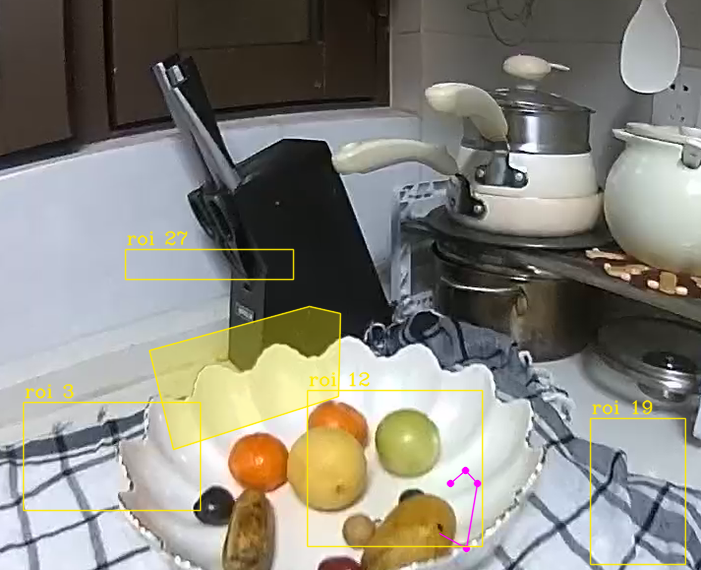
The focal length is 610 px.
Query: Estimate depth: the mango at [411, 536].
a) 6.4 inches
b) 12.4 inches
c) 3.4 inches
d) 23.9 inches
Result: b
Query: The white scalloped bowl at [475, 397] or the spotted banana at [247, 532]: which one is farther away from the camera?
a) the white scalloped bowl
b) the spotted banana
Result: a
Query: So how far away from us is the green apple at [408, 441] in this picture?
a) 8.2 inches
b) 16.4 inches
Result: b
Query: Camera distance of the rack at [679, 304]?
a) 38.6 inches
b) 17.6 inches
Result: b
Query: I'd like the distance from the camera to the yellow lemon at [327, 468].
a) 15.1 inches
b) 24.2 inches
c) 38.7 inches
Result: a
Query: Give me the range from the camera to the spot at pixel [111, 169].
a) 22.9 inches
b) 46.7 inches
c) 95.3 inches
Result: a
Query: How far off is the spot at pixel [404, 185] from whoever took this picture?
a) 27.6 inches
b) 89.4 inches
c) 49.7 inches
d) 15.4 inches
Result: a
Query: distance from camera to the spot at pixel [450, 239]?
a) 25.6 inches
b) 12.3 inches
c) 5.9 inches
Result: a
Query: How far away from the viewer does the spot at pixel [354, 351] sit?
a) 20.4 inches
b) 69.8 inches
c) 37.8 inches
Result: a
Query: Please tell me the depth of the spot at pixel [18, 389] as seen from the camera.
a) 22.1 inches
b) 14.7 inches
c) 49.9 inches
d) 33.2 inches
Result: a
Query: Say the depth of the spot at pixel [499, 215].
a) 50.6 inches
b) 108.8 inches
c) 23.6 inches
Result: c
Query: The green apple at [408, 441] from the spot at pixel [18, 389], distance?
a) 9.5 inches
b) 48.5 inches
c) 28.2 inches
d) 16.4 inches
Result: d
